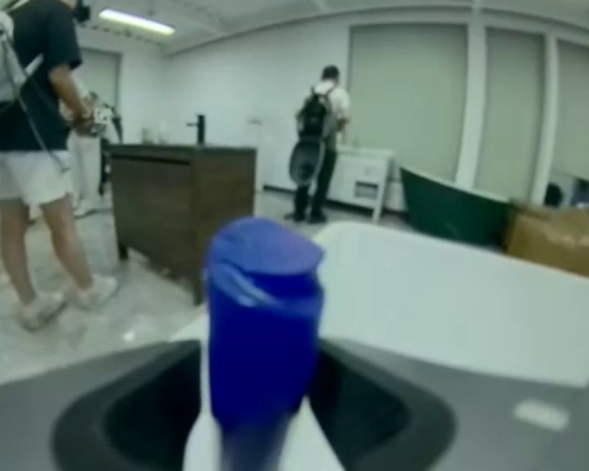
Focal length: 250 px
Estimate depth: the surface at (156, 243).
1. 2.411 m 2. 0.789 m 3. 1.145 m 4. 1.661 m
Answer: 3. 1.145 m
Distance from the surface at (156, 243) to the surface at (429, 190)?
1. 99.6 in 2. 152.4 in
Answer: 1. 99.6 in
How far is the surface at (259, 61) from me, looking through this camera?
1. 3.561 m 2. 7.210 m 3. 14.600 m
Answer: 1. 3.561 m
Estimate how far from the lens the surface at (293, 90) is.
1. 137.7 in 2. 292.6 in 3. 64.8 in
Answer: 1. 137.7 in
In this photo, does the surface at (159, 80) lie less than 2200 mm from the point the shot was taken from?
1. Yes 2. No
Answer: 2. No
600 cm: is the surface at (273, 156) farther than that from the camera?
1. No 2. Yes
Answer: 1. No
